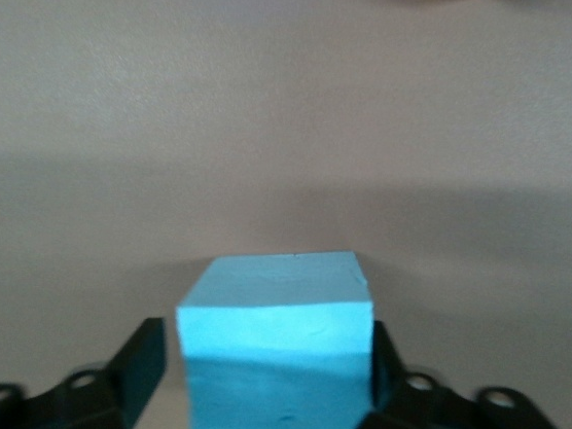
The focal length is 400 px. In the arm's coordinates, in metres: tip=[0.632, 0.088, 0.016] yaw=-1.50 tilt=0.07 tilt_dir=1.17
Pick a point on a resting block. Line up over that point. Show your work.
Resting block: pixel (276, 328)
Spot straight below the gripper: (267, 333)
Offset right in the picture ≈ 0.007 m
Offset up in the picture ≈ 0.019 m
Picture right, in the arm's axes = (cos(yaw), sin(yaw)) = (cos(-1.50), sin(-1.50)) = (0.071, -0.997)
Picture up, in the arm's axes = (-sin(yaw), cos(yaw)) = (0.997, 0.071)
Move = offset right × picture right + offset up × picture up = 0.007 × (0.071, -0.997) + 0.019 × (0.997, 0.071) = (0.019, -0.006) m
New position = tip + move = (0.632, 0.088) + (0.019, -0.006) = (0.651, 0.082) m
Distance to move = √(0.019² + (-0.006)²) = 0.01992 m
Lined up before the move (within 0.02 m)? 0.01992 < 0.02, so yes
